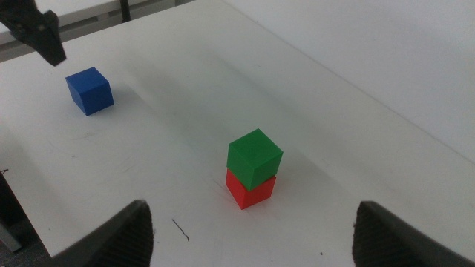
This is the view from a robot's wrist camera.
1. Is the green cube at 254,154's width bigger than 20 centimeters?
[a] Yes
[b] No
[b] No
